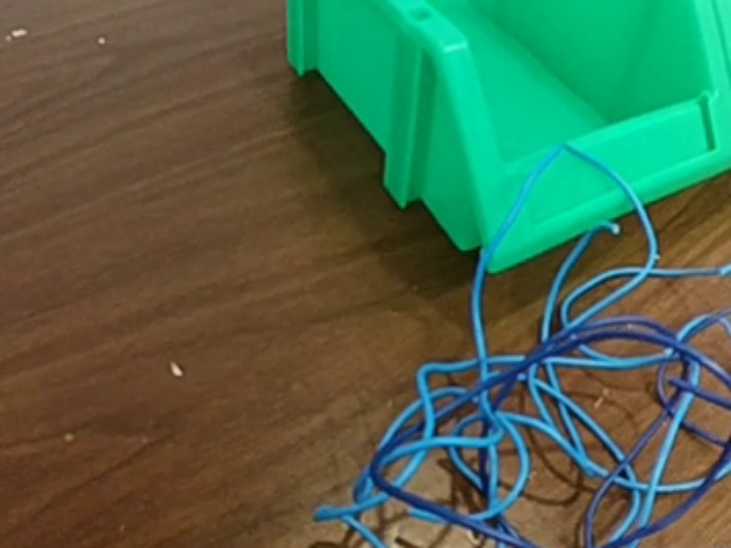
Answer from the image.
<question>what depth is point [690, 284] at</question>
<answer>Roughly 23.4 cm.</answer>
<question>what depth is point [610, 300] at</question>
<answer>Roughly 22.7 cm.</answer>
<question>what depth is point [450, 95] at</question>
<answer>Roughly 18.8 cm.</answer>
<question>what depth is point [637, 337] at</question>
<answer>Roughly 21.4 cm.</answer>
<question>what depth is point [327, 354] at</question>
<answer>Roughly 21.0 cm.</answer>
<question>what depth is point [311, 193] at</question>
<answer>Roughly 25.3 cm.</answer>
